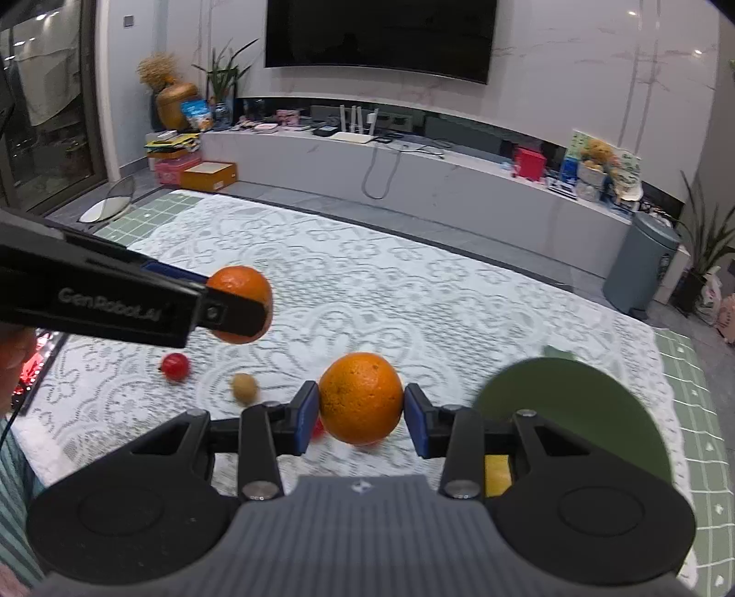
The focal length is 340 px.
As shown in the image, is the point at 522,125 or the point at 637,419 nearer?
the point at 637,419

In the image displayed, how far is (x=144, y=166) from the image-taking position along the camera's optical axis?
2202 mm

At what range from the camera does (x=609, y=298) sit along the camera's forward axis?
123.0 centimetres

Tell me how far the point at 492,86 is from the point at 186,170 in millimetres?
1754

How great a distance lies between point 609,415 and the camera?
0.24 m

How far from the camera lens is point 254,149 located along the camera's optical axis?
5.659ft

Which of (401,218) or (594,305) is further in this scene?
(401,218)

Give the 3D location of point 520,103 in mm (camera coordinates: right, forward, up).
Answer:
(748, 1293, 974)

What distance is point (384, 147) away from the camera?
1.48 metres

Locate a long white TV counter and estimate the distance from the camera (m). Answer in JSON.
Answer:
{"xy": [414, 175], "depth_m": 1.482}

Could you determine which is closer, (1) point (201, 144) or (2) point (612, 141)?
(2) point (612, 141)

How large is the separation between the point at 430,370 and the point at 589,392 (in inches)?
6.51

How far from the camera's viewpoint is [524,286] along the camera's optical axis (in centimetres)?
49.0

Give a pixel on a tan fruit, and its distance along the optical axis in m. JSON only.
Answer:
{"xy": [245, 388], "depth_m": 0.293}

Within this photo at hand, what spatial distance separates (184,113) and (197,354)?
2.18m

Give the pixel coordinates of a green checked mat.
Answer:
(689, 413)

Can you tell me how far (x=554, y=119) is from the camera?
4.153 ft

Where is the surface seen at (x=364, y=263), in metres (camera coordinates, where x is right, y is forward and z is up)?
(0.004, 0.501, 0.066)

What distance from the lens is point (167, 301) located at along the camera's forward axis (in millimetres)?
93

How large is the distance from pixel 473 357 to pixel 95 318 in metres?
0.36
